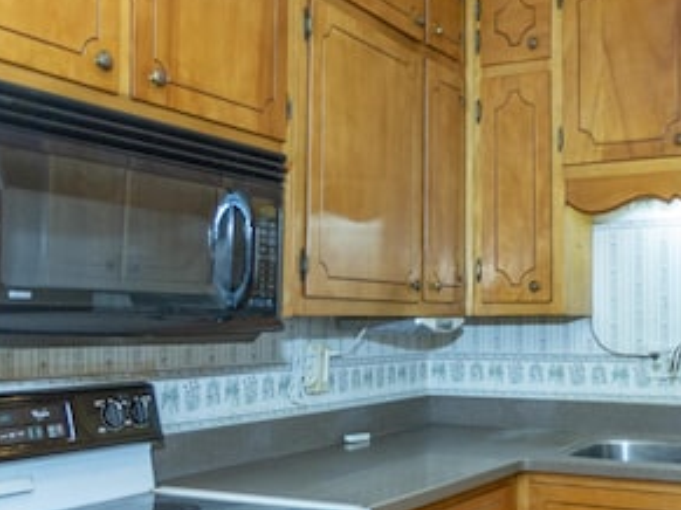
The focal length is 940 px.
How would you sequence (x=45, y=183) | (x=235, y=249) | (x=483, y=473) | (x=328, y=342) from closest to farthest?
(x=45, y=183) → (x=235, y=249) → (x=483, y=473) → (x=328, y=342)

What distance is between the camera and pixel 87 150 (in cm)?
159

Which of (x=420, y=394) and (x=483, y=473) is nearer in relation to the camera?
(x=483, y=473)

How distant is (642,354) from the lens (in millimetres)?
2909

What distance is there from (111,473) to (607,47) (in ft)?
5.96

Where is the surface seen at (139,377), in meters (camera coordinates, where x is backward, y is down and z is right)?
(-2.16, 0.28, -0.44)

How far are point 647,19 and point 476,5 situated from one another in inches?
21.5

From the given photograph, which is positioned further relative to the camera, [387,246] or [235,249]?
[387,246]

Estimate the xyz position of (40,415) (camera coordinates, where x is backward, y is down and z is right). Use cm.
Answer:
(-183, 31, -56)

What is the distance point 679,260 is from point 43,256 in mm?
2046

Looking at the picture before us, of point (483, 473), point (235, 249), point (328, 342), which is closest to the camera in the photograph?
point (235, 249)

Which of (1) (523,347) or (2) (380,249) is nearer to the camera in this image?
(2) (380,249)

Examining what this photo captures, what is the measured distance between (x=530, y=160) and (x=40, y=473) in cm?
169

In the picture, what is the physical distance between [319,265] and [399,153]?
1.64ft

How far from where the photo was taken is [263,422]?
8.15 feet

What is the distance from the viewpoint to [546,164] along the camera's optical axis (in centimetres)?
284

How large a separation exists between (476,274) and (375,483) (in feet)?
3.15

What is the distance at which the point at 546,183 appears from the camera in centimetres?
283

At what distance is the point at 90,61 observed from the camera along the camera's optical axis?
1.69m

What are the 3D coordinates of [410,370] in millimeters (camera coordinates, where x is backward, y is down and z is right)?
(-3179, 395, 241)

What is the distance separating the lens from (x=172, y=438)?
7.20 feet

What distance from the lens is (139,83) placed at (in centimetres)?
178

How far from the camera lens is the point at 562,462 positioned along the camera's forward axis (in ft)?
7.97
